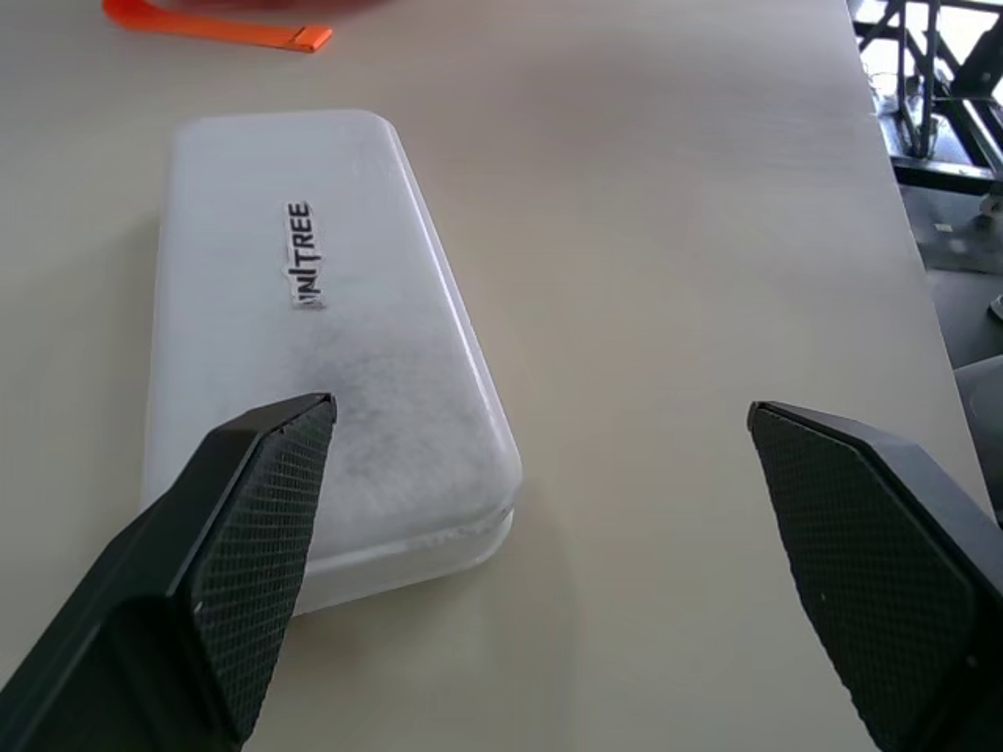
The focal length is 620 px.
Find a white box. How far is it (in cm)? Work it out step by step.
Location: (259, 325)
Opposite edges: (149, 394), (464, 309)
Apparent size = sqrt((464 - 149)**2 + (394 - 309)**2) = 326 px
Real size ~ 7.1 cm
Depth = focal length * real size / apparent size = 620 * 7.1 / 326 = 13.5 cm
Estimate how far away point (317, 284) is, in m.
0.148
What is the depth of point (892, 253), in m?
0.252
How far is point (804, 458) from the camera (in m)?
0.085
